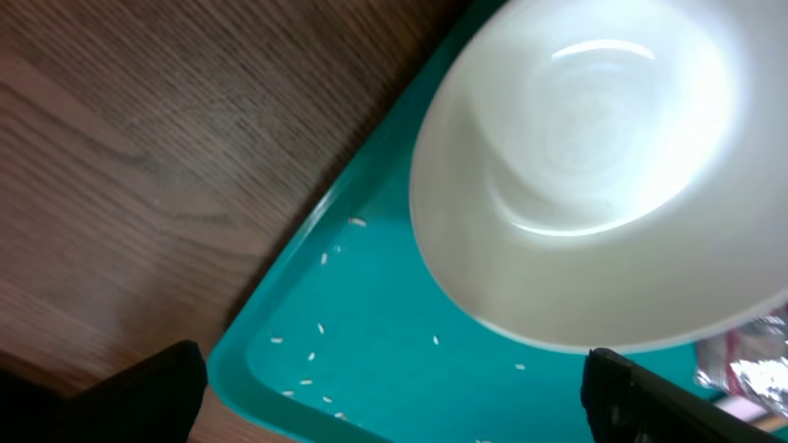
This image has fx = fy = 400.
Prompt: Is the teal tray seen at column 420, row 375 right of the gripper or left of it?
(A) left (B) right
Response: B

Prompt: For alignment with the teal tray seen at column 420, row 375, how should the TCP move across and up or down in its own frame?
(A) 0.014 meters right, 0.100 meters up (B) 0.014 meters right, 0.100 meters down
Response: B

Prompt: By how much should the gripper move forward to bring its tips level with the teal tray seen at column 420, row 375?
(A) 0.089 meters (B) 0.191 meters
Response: A

